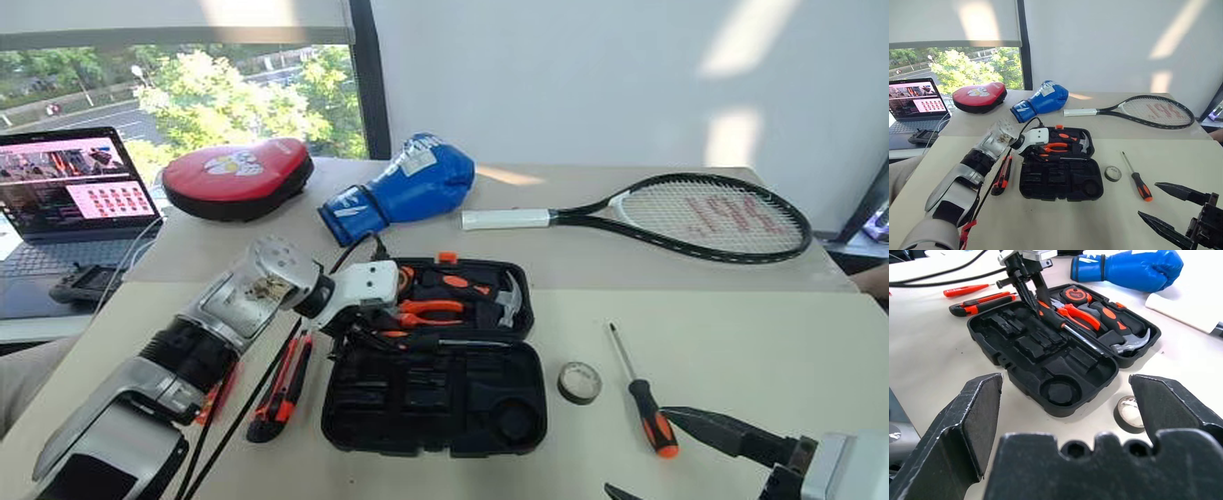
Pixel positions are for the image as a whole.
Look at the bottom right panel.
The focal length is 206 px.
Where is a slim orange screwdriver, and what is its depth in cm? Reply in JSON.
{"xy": [968, 289], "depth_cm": 43.6}
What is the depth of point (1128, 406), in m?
0.277
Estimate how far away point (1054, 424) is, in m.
0.258
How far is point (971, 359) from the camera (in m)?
0.318
